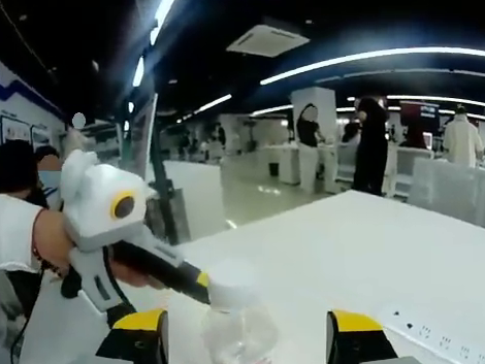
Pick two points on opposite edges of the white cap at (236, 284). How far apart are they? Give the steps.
Real size ≈ 2.8 cm
Edge pixels: (209, 287), (256, 282)
Apparent size = √((256 - 209)² + (287 - 282)²) = 47 px
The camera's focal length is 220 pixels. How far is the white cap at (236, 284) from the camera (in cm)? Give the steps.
Distance = focal length × real size / apparent size = 220 × 2.8 / 47 = 13.1 cm
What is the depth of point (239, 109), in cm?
475.1
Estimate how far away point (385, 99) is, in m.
2.363
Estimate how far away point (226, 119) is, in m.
4.776
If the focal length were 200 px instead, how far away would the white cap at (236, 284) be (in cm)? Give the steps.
Distance = focal length × real size / apparent size = 200 × 2.8 / 47 = 11.9 cm
